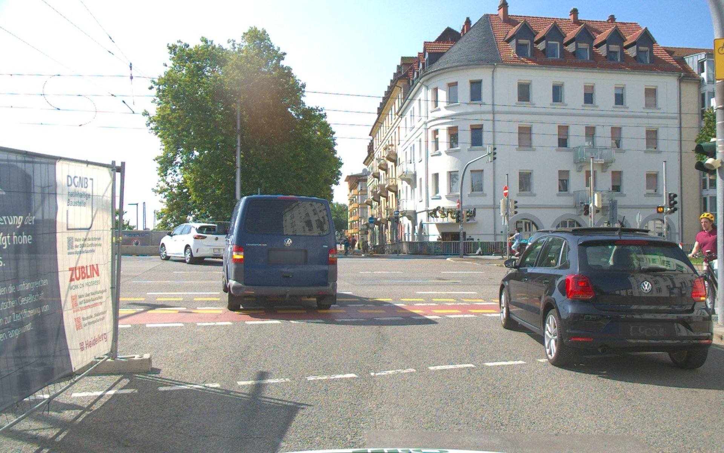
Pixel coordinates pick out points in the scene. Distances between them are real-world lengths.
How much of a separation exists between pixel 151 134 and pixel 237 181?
7.00 metres

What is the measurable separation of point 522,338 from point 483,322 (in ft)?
4.52

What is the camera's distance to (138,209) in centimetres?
5056

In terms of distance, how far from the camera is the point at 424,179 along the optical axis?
5190cm

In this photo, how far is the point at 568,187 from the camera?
1934 inches

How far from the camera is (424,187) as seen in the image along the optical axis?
51898 mm

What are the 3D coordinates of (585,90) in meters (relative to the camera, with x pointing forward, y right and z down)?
(49.66, 17.75, -10.28)

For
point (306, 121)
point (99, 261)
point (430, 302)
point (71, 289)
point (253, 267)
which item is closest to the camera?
point (71, 289)

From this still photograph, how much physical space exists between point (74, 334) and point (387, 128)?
2955 inches

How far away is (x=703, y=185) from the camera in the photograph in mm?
51234

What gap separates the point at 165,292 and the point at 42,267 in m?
8.91

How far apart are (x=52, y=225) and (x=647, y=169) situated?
5228 cm

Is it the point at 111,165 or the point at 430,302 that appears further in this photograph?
the point at 430,302

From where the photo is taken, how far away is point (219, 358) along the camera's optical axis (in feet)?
22.3

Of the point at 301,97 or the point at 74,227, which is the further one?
the point at 301,97

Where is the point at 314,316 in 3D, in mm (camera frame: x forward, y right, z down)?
(10051, -882, 1467)

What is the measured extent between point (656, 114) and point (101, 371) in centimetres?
5294

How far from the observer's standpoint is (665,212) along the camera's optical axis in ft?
83.8

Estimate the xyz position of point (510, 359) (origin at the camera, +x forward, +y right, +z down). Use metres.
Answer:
(7.06, 1.66, 1.51)

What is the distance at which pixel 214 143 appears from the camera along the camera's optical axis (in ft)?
142

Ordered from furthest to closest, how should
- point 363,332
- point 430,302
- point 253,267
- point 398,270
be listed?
point 398,270, point 430,302, point 253,267, point 363,332

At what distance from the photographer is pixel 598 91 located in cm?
4960

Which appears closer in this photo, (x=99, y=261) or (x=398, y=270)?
(x=99, y=261)
